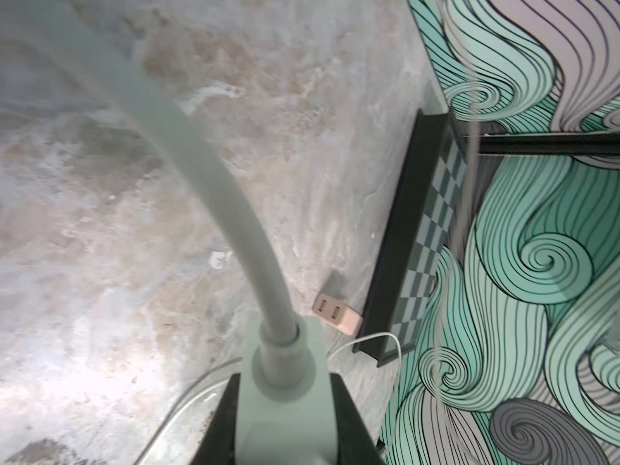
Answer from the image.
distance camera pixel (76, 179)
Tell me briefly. Depth: 11.5 cm.
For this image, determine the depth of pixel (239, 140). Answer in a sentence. Its depth is about 18.1 cm.
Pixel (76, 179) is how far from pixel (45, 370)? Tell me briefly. Roughly 9.3 cm in a straight line.
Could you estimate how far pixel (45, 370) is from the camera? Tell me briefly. 11.8 cm from the camera.
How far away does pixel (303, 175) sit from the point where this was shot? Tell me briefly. Depth: 23.9 cm.
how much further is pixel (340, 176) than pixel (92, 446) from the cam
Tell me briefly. About 14.5 cm.
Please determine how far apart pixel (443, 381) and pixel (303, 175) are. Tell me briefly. Close to 62.9 cm.
